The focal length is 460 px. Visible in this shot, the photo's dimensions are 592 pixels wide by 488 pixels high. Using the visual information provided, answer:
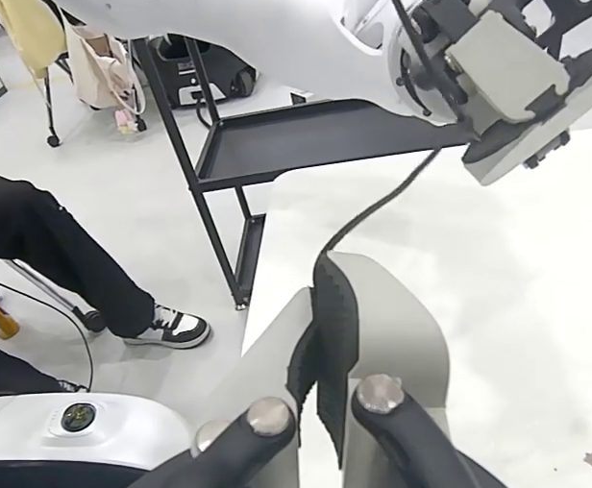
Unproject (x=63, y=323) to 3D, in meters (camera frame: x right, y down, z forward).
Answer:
(-0.505, 0.172, 1.055)

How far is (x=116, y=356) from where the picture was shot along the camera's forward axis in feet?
3.19

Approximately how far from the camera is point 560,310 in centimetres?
34.7

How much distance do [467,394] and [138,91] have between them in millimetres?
1653

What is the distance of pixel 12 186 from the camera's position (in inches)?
31.20

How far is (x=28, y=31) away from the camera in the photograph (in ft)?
4.99

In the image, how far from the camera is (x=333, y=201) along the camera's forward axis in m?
0.49

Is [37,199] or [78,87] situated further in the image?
[78,87]

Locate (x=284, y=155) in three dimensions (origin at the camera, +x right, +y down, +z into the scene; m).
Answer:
(-0.025, -0.163, 0.877)

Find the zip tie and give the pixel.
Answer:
[362,211]

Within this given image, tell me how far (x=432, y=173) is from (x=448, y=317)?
191 mm

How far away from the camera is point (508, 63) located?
155 mm

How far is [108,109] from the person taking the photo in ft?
6.34

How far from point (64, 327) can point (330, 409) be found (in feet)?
3.54

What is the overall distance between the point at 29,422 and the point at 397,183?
0.52 metres

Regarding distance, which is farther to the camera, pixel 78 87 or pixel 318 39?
pixel 78 87

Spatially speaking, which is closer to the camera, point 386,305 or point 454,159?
point 386,305

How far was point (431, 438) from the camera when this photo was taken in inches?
2.81
